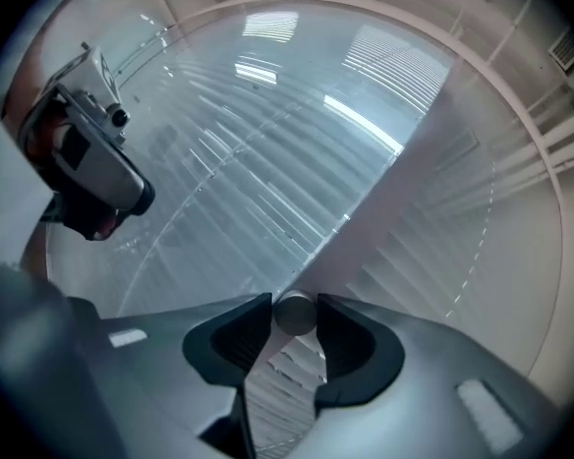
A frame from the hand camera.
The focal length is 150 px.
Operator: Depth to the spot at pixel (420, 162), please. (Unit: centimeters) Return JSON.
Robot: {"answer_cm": 11.0}
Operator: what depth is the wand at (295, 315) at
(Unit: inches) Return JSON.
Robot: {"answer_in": 3.9}
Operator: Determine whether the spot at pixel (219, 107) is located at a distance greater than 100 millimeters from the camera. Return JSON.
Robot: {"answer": true}
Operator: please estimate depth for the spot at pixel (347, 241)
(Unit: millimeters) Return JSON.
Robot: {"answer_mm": 109}
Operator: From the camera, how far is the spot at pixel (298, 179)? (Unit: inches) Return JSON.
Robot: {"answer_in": 6.0}
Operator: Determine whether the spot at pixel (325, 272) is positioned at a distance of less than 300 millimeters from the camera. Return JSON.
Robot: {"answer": true}
